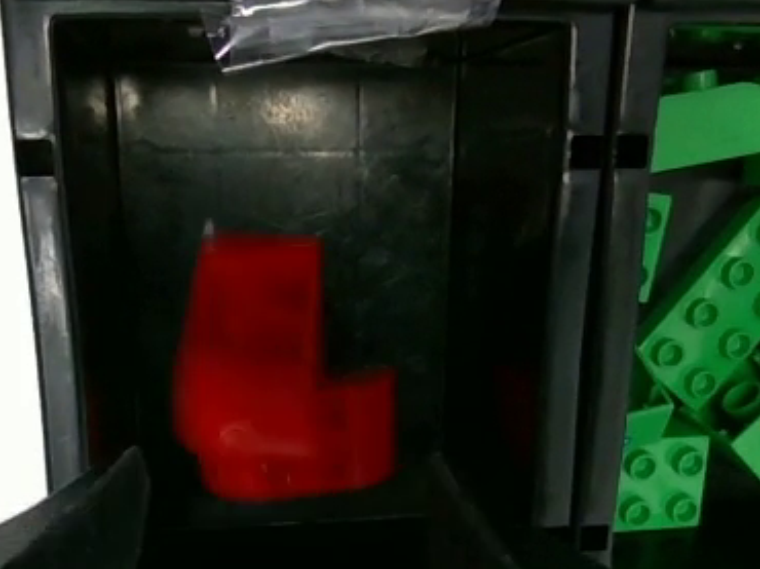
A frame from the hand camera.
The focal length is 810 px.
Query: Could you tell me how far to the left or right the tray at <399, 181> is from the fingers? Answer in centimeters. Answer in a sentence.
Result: With respect to the gripper tips, the lateral displacement of the tray at <399, 181> is 3.0 cm right.
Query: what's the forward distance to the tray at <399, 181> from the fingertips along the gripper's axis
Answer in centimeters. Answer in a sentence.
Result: For the fingertips to be even with the tray at <399, 181>, the arm must advance 11.4 cm.
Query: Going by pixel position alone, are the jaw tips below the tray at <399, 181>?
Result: Yes.
